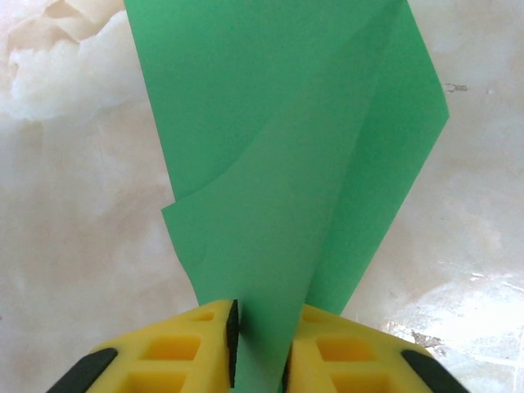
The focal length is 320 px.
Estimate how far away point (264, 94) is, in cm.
11.1
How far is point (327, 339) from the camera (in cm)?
7.0
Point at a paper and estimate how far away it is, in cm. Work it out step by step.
Location: (272, 93)
Edges: (177, 200), (426, 155)
Apparent size = sqrt((426 - 177)**2 + (200 - 155)**2) = 253 px
Actual size ~ 8.5 cm
Distance from the camera = focal length * actual size / apparent size = 320 * 8.5 / 253 = 10.8 cm
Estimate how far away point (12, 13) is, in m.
0.127
